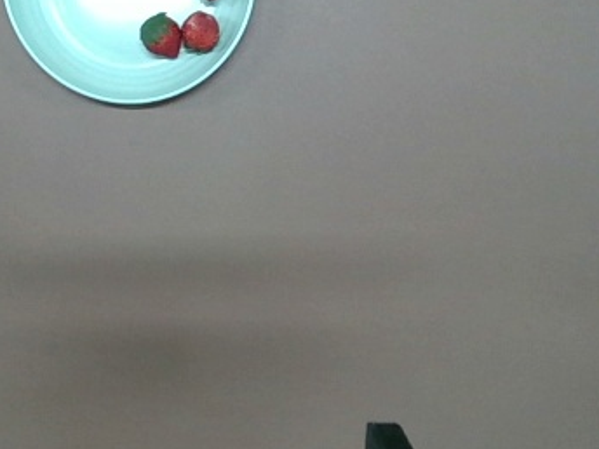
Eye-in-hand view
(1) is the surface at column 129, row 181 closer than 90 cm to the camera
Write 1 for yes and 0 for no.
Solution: 1
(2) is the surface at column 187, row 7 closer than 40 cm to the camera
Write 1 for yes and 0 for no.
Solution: 0
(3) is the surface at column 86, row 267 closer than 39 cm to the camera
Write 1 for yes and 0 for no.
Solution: 0
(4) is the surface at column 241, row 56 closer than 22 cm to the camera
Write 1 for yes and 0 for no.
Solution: 0
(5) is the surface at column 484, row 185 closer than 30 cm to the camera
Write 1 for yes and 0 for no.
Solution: 0
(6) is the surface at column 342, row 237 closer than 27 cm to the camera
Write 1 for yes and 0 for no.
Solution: 0
